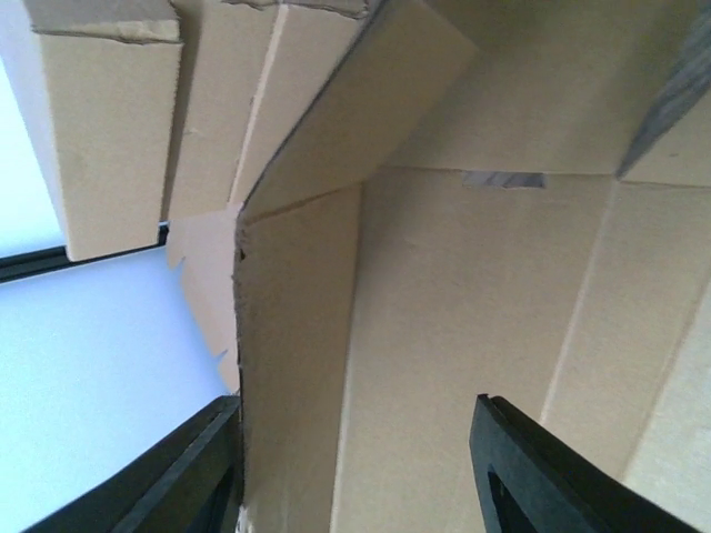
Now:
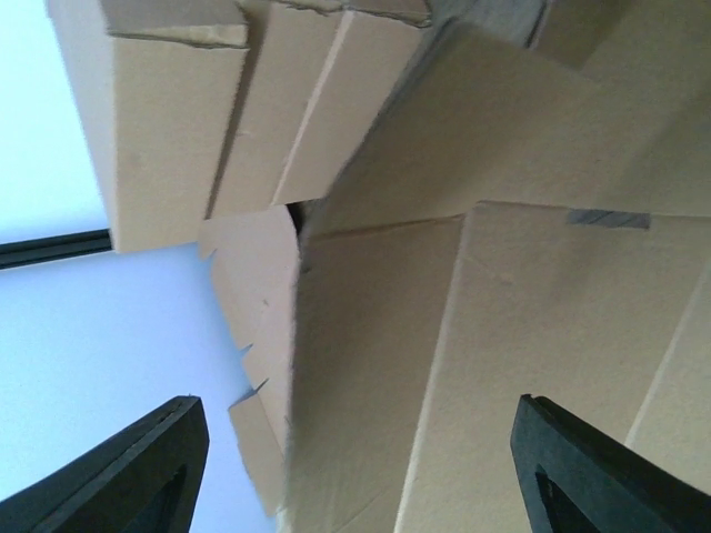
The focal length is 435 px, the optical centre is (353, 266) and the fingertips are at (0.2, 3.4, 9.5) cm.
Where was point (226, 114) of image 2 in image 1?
[168, 111]
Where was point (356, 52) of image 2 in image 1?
[296, 45]
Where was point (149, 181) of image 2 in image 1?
[96, 183]
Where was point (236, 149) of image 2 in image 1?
[185, 148]
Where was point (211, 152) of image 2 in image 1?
[158, 151]
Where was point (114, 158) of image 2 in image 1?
[57, 160]
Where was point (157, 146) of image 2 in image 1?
[100, 146]
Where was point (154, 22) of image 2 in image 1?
[82, 19]
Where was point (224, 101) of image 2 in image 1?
[166, 98]
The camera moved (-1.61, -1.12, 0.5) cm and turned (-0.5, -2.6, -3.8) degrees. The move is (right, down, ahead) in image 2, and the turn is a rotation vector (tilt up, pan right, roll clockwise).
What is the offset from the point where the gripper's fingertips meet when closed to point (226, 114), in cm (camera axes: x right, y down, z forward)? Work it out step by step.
Same point in image 1: (168, 111)
Lens distortion: small
Corrected for the turn = (168, 111) rotated by (0.5, 2.6, 3.8) degrees = (201, 98)
Shift in x = 201 − 226 = -25 px
Pixels from centre = 201 − 353 = -152 px
Depth = (focal length × move right − pixels from centre × move ahead) / shift = (435 × (-1.61) − (-152) × 0.5) / (-25) = (-700.35 − (-76)) / (-25) = -624.35 / (-25) = 25.0 cm
Right of the camera = (x − centre x) × depth / focal length = (226 − 353) × 25.0 / 435 = -7.3 cm
Down from the camera = (y − centre y) × depth / focal length = (114 − 266) × 25.0 / 435 = -8.7 cm
From the fingertips = (right, down, depth) − fingertips = (-7.3, -8.7, 25.0) − (0.2, 3.4, 9.5) = (-7.5, -12.1, 15.5) cm
Between the fingers? no
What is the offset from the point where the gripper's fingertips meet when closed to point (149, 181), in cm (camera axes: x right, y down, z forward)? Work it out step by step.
Same point in image 1: (96, 183)
Lens distortion: small
Corrected for the turn = (96, 183) rotated by (0.5, 2.6, 3.8) degrees = (127, 165)
Shift in x = 127 − 149 = -22 px
Pixels from centre = 127 − 353 = -226 px
Depth = (focal length × move right − pixels from centre × move ahead) / shift = (435 × (-1.61) − (-226) × 0.5) / (-22) = (-700.35 − (-113)) / (-22) = -587.35 / (-22) = 26.7 cm
Right of the camera = (x − centre x) × depth / focal length = (149 − 353) × 26.7 / 435 = -12.5 cm
Down from the camera = (y − centre y) × depth / focal length = (181 − 266) × 26.7 / 435 = -5.2 cm
From the fingertips = (right, down, depth) − fingertips = (-12.5, -5.2, 26.7) − (0.2, 3.4, 9.5) = (-12.7, -8.6, 17.2) cm
Between the fingers? no
